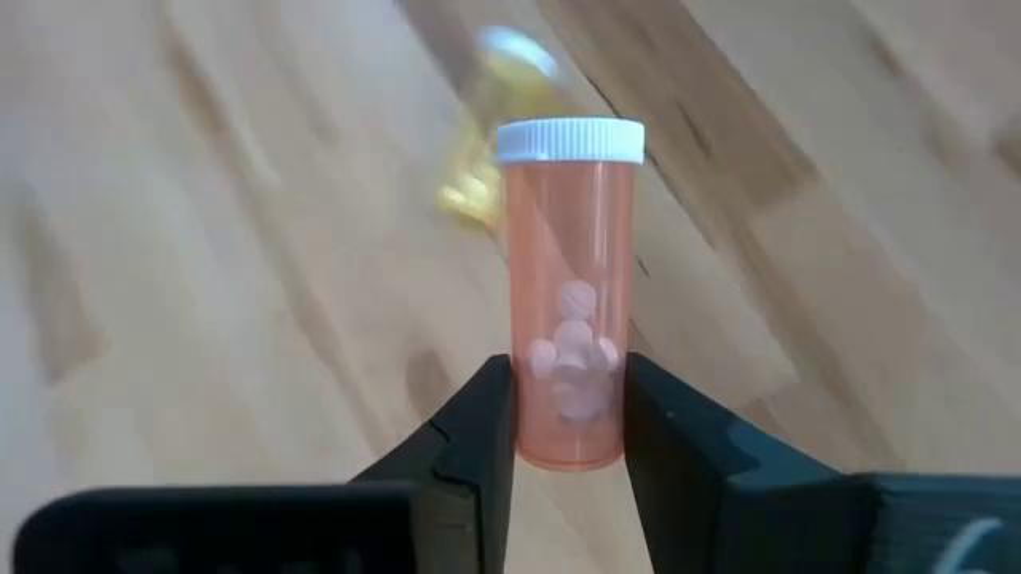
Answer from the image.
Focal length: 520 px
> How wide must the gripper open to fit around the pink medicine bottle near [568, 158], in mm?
22 mm
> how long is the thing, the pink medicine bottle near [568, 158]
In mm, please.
62 mm
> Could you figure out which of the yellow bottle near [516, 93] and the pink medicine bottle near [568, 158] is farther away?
The yellow bottle
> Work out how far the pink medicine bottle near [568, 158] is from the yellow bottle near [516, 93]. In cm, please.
10.6 cm
